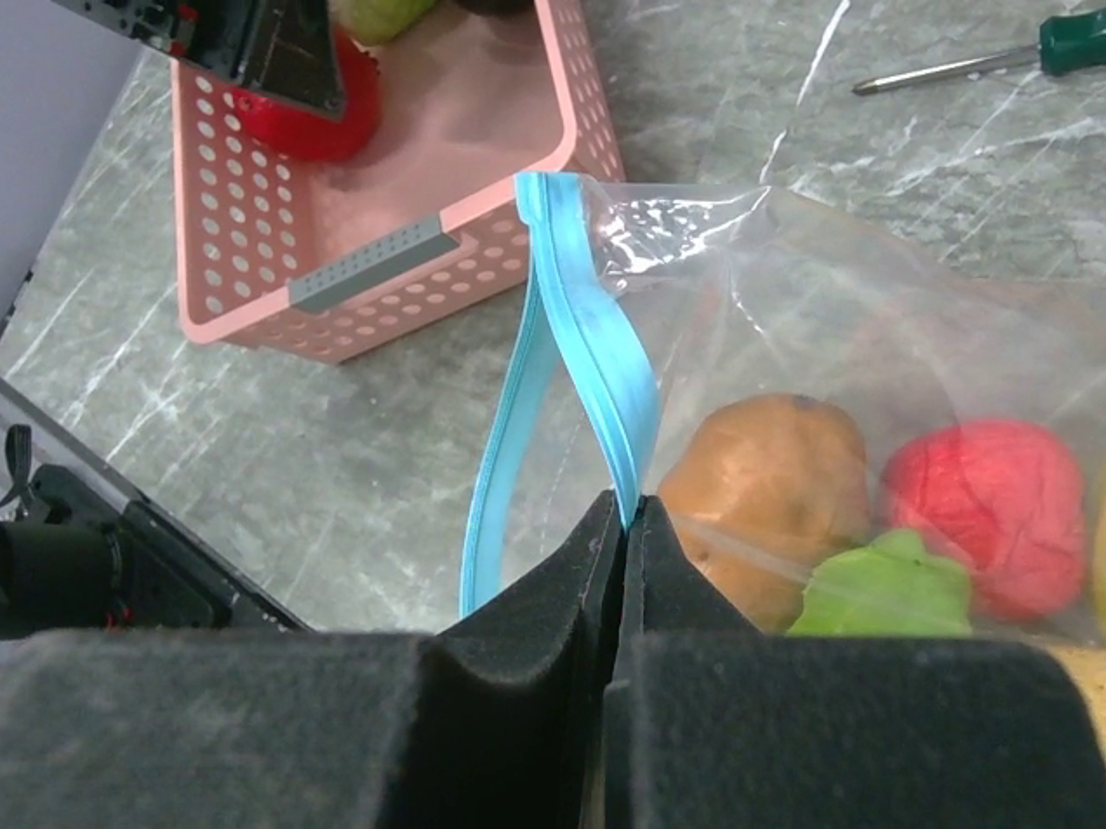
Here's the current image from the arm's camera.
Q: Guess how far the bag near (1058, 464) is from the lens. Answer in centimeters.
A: 23.0 centimeters
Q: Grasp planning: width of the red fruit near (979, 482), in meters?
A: 0.055 meters
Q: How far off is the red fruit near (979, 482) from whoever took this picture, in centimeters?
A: 23.0 centimeters
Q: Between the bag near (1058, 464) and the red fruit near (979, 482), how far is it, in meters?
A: 0.025 meters
